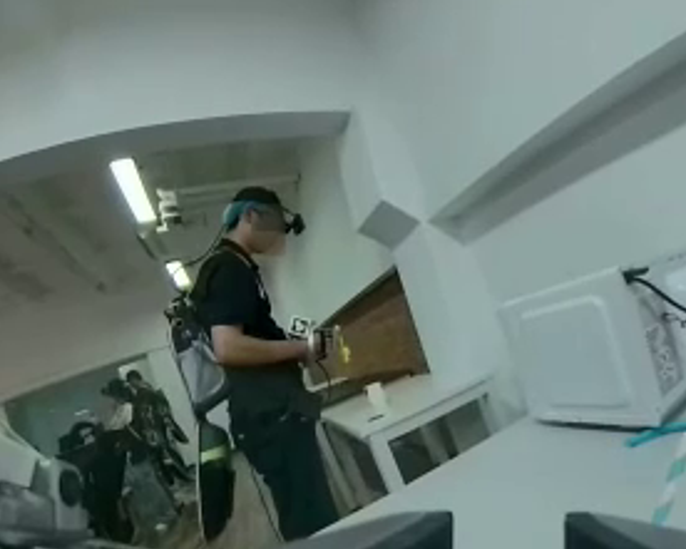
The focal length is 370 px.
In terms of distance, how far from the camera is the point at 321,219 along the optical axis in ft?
11.68

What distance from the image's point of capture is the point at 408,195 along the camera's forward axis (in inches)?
69.11

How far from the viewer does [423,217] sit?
1.75 m

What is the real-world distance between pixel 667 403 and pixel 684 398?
95 millimetres

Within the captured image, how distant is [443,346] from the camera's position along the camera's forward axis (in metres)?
1.78

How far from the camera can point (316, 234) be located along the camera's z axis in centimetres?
379.2

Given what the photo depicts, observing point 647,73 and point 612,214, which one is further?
point 612,214

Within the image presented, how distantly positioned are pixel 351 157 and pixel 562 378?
169.8 cm

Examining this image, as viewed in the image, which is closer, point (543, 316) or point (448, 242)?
point (543, 316)

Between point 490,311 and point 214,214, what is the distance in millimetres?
4305

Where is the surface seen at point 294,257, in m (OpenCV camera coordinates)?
(-0.602, -0.216, 4.953)

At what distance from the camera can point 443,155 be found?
1.53 meters

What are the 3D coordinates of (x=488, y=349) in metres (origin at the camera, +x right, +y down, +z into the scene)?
(0.653, 0.342, 1.616)

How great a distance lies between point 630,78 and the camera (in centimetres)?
73.5

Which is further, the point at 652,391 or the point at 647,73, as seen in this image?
the point at 647,73

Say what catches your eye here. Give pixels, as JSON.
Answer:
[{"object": "straw", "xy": [672, 473]}]

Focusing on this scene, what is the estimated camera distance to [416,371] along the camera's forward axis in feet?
8.69

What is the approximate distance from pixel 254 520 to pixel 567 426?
3.12 metres
